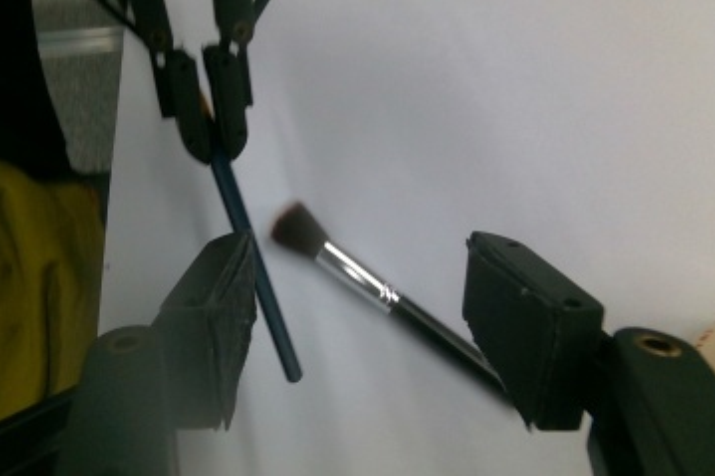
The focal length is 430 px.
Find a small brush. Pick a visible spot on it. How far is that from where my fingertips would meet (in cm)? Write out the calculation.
Where the fingertips would meet: at (356, 261), depth ≈ 11.2 cm
Small brush: at (297, 232), depth ≈ 21.8 cm
Ahead = object depth - fingertip depth = 21.8 - 11.2 = 10.6 cm
Right of the fingertips ≈ -2.1 cm
Down from the fingertips ≈ -0.8 cm
Straight-line distance = √(ahead² + right² + down²) = √(10.6² + (-2.1)² + (-0.8)²) = 10.8 cm
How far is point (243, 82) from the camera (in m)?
0.162
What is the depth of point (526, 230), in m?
0.244
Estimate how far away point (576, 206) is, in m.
0.253
